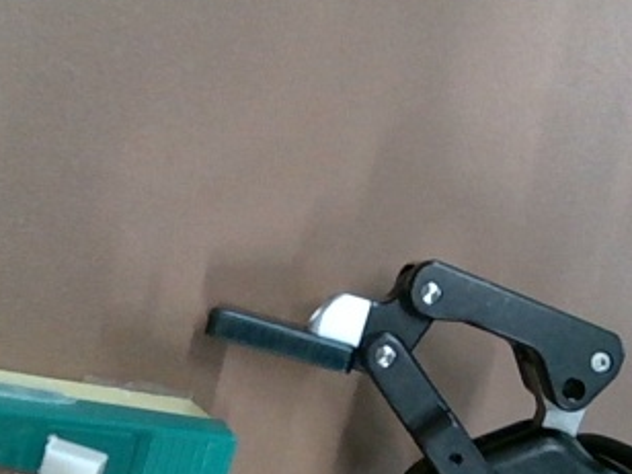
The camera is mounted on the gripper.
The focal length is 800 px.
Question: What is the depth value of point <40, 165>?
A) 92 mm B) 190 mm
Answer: B) 190 mm

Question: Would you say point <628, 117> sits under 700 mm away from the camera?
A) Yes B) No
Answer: A) Yes

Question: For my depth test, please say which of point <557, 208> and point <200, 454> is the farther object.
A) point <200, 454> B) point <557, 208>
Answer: B) point <557, 208>

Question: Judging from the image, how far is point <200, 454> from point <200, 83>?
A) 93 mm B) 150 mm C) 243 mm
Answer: A) 93 mm

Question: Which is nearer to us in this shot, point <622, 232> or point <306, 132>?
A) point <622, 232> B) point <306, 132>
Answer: B) point <306, 132>

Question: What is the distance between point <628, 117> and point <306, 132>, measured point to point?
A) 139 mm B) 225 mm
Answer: A) 139 mm

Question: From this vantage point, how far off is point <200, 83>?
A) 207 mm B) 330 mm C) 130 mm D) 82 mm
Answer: A) 207 mm

